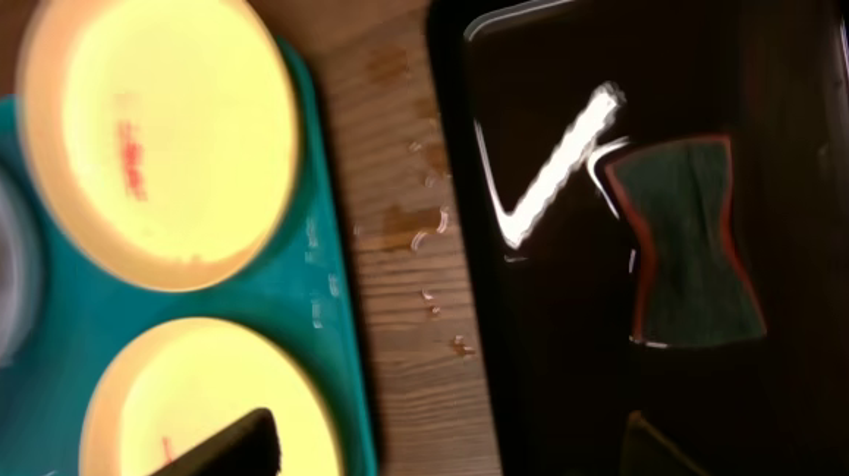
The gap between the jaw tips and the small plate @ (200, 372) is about 10.2in.
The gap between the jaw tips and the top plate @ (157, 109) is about 11.5in.
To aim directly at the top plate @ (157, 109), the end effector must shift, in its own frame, up.
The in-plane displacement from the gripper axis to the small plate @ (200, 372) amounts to 6.2in left and 4.6in down.
